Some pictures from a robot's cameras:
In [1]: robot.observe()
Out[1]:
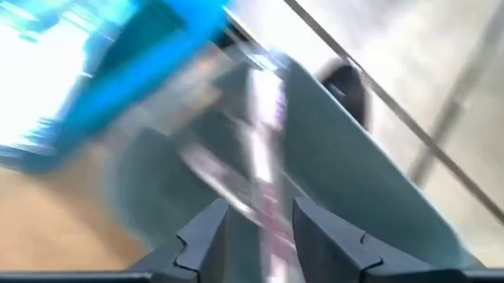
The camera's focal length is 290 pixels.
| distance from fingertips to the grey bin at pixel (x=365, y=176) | 12.2 cm |
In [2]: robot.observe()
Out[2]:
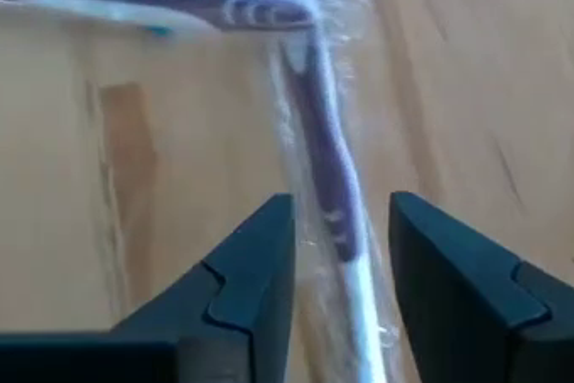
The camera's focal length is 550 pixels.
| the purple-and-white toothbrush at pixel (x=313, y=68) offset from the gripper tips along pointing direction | 4.4 cm |
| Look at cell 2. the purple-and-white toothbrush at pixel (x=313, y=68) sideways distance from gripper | left 0.7 cm |
